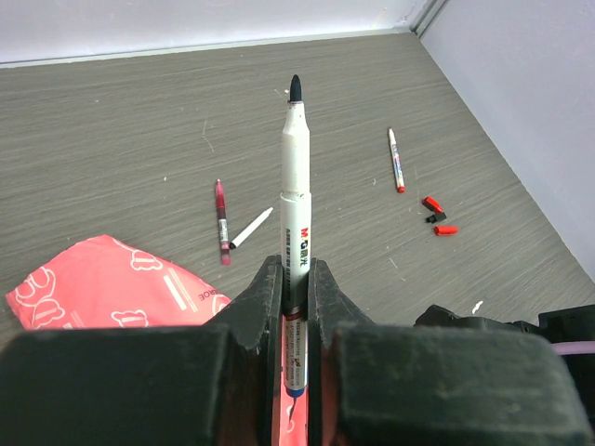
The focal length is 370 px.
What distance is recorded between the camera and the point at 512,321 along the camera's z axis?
56.2 centimetres

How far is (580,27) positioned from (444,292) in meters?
0.508

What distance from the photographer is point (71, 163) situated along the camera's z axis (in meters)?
0.440

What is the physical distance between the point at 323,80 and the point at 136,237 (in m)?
0.424

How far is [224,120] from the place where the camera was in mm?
541

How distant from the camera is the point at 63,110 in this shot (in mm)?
465

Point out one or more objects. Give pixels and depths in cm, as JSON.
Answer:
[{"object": "red pen", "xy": [220, 220], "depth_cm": 46.5}, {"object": "white pen", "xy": [253, 227], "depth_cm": 47.6}, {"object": "held pen", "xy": [295, 177], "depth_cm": 11.0}]

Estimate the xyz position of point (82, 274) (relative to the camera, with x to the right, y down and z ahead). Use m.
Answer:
(-0.211, 0.049, 0.353)

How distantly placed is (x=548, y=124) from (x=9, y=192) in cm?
86.5

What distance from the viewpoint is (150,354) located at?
0.033m

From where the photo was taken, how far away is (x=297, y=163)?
0.108 meters

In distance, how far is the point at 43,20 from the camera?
1.507 ft

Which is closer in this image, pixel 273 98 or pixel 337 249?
pixel 337 249

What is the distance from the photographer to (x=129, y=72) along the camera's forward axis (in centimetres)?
52.3

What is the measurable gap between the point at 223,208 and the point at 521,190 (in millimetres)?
583

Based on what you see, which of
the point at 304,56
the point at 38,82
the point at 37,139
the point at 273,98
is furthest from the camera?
the point at 304,56

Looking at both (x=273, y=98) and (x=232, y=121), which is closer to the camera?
(x=232, y=121)

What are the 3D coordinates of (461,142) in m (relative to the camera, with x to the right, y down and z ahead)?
(0.319, -0.159, 0.706)
